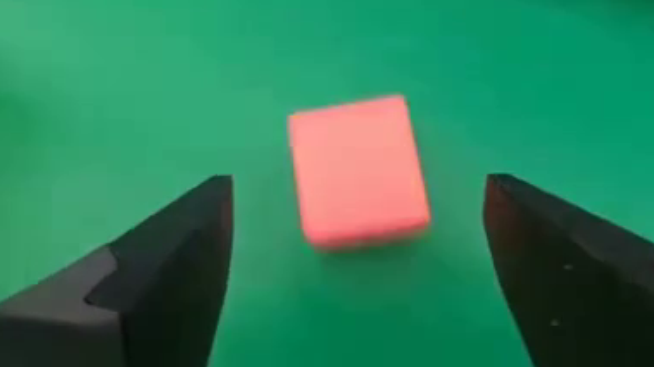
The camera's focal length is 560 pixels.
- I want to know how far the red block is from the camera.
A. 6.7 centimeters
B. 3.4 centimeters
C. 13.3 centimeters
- C
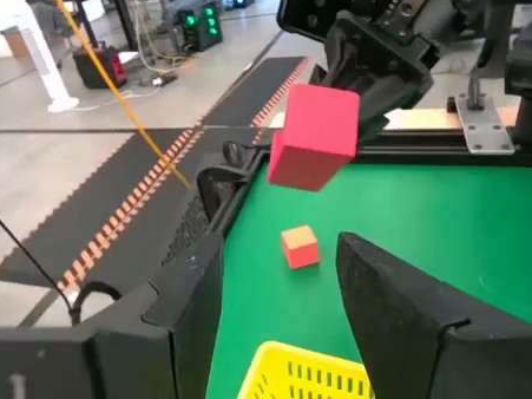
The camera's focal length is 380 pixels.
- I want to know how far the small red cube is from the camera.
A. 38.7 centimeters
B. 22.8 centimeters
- A
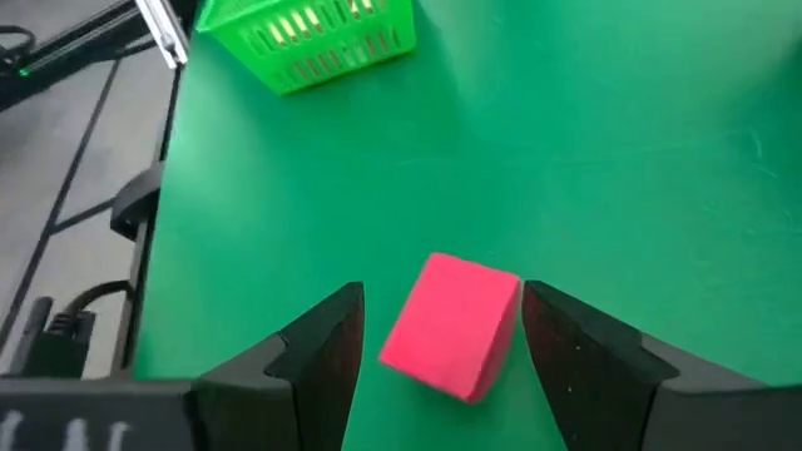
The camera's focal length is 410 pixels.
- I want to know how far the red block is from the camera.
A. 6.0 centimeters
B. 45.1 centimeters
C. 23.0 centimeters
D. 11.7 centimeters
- D
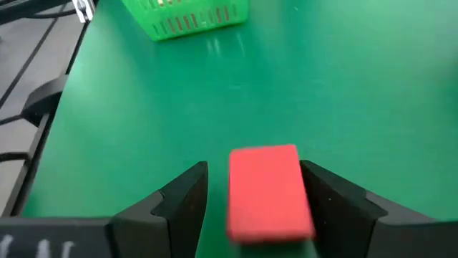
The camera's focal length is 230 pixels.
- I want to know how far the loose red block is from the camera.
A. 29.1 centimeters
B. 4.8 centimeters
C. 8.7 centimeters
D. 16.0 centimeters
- C
